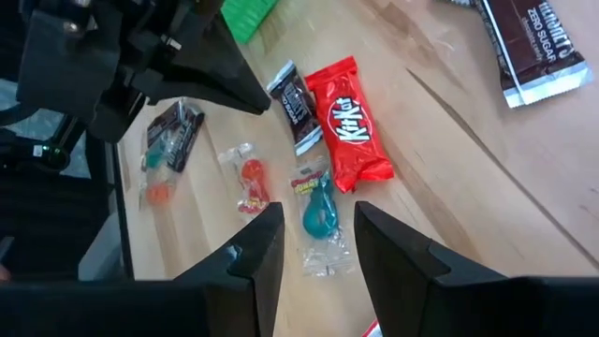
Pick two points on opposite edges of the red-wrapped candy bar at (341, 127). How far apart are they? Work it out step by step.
Physical size ≈ 3.2 cm
Endpoints: (323, 134), (371, 117)
Size in pixels = sqrt((371 - 323)^2 + (134 - 117)^2) = 51 px
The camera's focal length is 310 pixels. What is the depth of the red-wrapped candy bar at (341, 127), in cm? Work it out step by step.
Distance from the camera = focal length * physical size / size in pixels = 310 * 3.2 / 51 = 19.5 cm
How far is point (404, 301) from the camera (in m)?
0.070
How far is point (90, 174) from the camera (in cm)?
250.8
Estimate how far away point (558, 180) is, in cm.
13.4
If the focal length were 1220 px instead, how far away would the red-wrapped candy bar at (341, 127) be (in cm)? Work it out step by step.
Distance from the camera = focal length * physical size / size in pixels = 1220 * 3.2 / 51 = 76.5 cm
